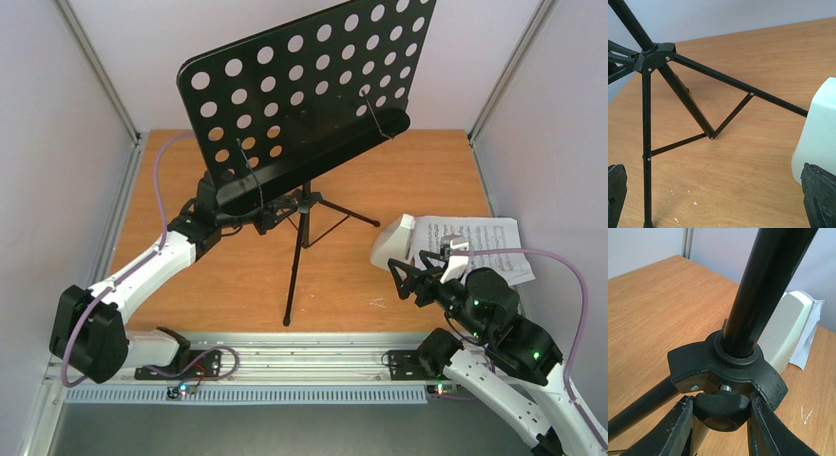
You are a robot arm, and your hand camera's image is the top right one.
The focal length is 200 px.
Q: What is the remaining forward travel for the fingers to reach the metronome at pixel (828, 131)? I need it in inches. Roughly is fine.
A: 4 in
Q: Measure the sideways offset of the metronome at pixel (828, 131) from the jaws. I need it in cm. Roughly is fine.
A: right by 12 cm
